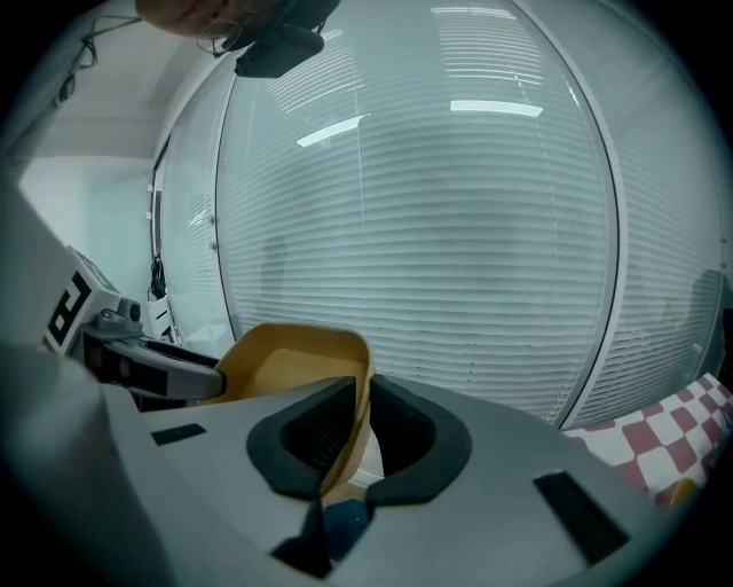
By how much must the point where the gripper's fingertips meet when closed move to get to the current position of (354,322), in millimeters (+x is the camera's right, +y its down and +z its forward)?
(-19, 20, 273)

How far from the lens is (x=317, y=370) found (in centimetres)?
15.4

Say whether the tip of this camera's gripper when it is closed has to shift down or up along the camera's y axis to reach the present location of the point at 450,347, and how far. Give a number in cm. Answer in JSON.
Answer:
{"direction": "down", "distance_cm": 6.5}

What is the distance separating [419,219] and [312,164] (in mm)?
260

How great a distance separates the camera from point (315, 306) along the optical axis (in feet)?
1.32

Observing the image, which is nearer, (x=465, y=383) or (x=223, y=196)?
(x=465, y=383)

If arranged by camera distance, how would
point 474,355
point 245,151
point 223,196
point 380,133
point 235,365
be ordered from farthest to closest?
point 223,196
point 245,151
point 474,355
point 380,133
point 235,365

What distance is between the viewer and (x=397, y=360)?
1.208 ft

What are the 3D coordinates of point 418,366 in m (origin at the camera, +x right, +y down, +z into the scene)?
(0.116, 0.169, 0.354)

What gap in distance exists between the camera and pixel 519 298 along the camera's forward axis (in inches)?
9.87

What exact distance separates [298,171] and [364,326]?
1.245 ft

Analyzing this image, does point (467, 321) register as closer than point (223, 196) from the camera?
Yes

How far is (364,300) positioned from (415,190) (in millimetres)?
230

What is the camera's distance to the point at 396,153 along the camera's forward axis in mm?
260

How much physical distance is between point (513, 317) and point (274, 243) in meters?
0.55

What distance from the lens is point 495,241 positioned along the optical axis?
0.24 m

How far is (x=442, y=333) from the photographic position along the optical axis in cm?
32.0

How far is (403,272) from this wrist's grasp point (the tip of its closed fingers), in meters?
0.23

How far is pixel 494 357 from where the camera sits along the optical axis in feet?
0.95

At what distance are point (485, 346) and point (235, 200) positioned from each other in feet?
2.46

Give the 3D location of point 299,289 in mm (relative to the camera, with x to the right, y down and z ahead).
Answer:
(-161, -1, 402)

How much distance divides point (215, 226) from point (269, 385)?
60.2 cm

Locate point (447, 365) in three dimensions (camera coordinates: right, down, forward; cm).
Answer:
(17.2, 16.0, 33.1)

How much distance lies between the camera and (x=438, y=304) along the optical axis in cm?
30.9

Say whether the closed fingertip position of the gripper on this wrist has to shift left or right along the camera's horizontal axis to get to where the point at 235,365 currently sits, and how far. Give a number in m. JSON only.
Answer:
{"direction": "left", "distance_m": 0.136}

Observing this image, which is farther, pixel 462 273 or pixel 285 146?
pixel 285 146

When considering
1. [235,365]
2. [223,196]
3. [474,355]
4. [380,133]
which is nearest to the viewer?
[235,365]
